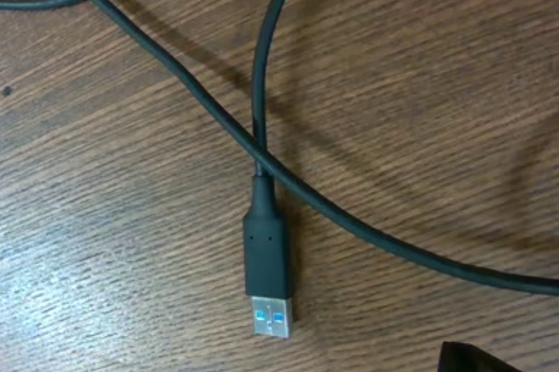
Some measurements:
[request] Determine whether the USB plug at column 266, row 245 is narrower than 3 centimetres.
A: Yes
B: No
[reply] A
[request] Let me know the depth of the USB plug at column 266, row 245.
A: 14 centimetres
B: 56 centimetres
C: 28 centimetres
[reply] A
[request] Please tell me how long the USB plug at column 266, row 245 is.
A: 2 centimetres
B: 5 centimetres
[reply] B
